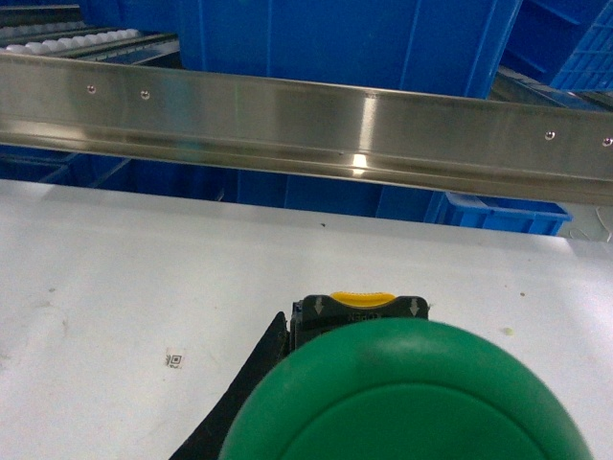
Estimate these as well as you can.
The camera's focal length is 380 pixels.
### From where this photo was taken, how far away is point (545, 149) in cm? Use a full sentence.
In this image, the depth of point (545, 149) is roughly 38.6 cm.

### Of the two, point (572, 80) and point (509, 295), which is closest to the camera? Use a full sentence.
Between point (572, 80) and point (509, 295), the one that comes first in depth is point (509, 295).

### What depth would a depth sensor at the camera report for point (519, 182) in cm? Use a full sentence.
Measured from the camera, point (519, 182) is 41.6 cm away.

### What's the range from the camera to point (508, 300) in cm? Use a full sentence.
The distance from the camera to point (508, 300) is 42.4 cm.

### How much distance separates the camera from point (184, 238) in cm? Use a full sentence.
The estimated depth of point (184, 238) from the camera is 45.1 cm.

### Depth to point (495, 351), please. Report lengths in cm. Use a full sentence.
Measured from the camera, point (495, 351) is 7.3 cm away.

### distance from point (508, 300) to point (519, 182) in cm? Use a full sentence.
Taking depth into account, point (508, 300) and point (519, 182) are 12.8 cm apart.

### how far is point (545, 149) from point (572, 80) in real life
Report lengths in cm. Use a full sentence.
Point (545, 149) lies at a distance from point (572, 80) of about 23.1 cm.

